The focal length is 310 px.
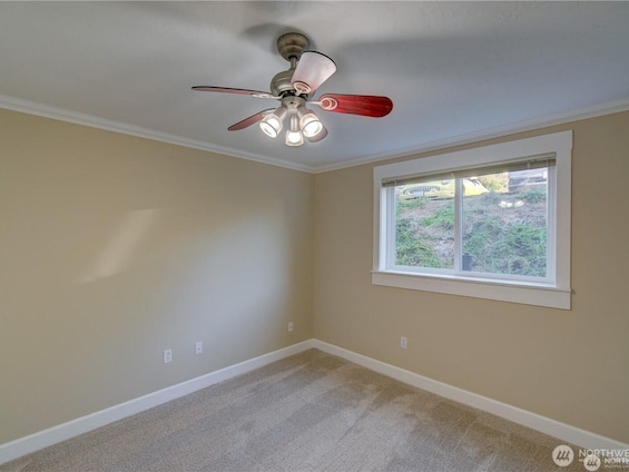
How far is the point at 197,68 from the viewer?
1.61m

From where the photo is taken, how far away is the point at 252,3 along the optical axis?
117 centimetres

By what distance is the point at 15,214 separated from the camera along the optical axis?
196 cm

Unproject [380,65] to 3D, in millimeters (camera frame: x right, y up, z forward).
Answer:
(333, 878, 1620)

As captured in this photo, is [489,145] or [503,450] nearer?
[503,450]

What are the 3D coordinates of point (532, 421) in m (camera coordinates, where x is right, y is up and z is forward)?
(1.63, -1.39, 2.43)

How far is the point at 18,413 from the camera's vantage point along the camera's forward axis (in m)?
1.96

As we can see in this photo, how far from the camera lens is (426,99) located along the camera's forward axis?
2041 millimetres

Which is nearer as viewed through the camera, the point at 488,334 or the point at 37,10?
the point at 37,10

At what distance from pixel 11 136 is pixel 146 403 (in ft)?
7.24

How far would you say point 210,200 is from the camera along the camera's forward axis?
9.80 ft

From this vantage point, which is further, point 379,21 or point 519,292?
point 519,292

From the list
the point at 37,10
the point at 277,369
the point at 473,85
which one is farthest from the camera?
the point at 277,369

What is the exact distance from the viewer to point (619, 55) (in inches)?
61.9

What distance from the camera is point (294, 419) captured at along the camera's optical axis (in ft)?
8.05

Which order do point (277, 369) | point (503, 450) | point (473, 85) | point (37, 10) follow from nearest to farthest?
point (37, 10), point (473, 85), point (503, 450), point (277, 369)

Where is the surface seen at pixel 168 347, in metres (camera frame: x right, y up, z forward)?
(-1.29, -0.98, 2.68)

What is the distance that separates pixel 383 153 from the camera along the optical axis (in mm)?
3264

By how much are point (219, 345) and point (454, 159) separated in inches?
111

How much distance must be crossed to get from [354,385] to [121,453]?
1939mm

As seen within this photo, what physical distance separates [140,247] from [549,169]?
10.8 ft

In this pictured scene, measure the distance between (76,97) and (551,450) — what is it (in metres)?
3.92

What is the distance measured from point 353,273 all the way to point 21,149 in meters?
3.05
